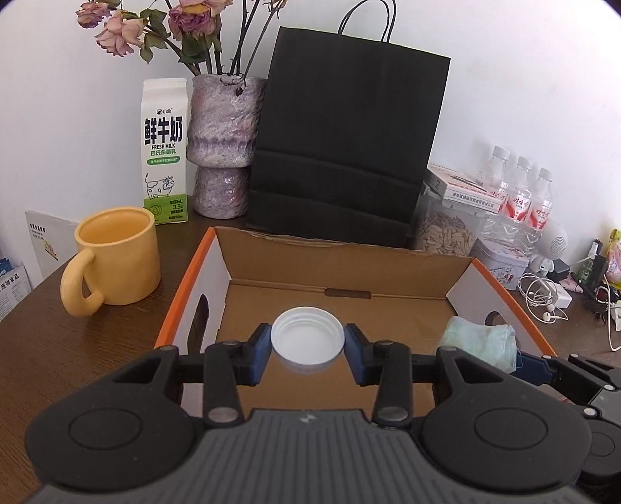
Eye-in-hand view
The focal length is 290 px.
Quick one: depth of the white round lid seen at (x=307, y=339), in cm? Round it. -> around 14 centimeters
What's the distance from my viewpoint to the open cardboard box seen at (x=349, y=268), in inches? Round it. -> around 13 inches
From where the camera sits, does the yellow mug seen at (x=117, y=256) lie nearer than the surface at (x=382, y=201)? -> yep
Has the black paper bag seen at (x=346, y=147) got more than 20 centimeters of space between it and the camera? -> yep
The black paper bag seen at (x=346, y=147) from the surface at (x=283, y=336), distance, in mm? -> around 330 millimeters
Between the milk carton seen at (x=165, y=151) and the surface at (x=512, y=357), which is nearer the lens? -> the surface at (x=512, y=357)
